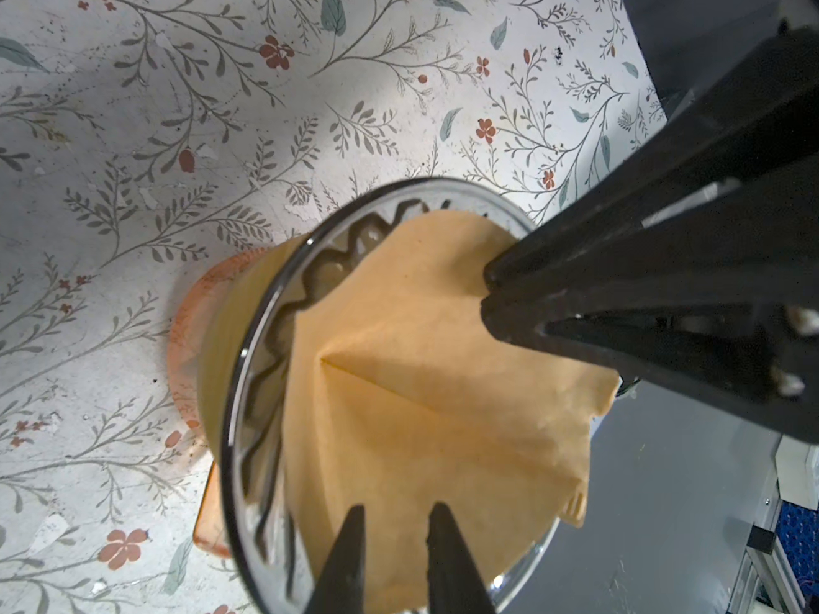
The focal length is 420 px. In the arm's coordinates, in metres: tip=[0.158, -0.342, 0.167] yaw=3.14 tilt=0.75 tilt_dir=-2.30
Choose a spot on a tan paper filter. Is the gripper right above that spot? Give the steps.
Tan paper filter: at (426, 413)
Spot straight below the gripper: (240, 411)
Error right in the picture ~ 0.038 m
Error up in the picture ~ 0.014 m
Picture right, in the arm's axes = (cos(yaw), sin(yaw)) = (cos(3.14), sin(3.14)) = (-1.000, 0.002)
Picture up, in the arm's axes = (-sin(yaw), cos(yaw)) = (-0.002, -1.000)
Move = error right * picture right + error up * picture up = 0.038 * (-1.000, 0.002) + 0.014 * (-0.002, -1.000) = (-0.038, -0.014) m
Goal = tip + move = (0.158, -0.342) + (-0.038, -0.014) = (0.120, -0.356) m
Length of the move = sqrt((-0.038)**2 + (-0.014)**2) = 0.040 m
Lined up (within 0.02 m)? 0.040 >= 0.02, so no
